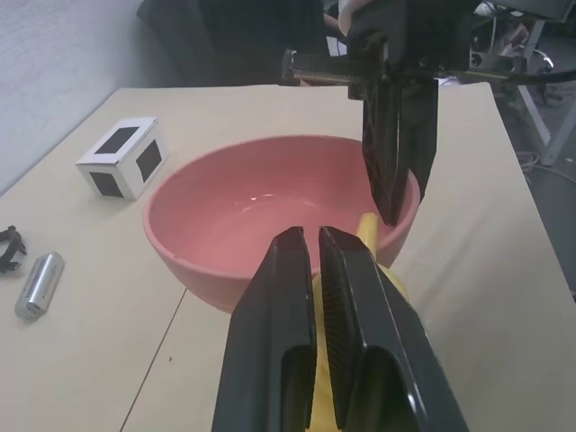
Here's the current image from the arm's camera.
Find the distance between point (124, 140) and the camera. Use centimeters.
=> It's 52.4cm away.
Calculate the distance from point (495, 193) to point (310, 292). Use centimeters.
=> My estimate is 45.6cm.
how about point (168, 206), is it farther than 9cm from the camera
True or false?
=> True
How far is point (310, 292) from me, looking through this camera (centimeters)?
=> Around 6.6cm.
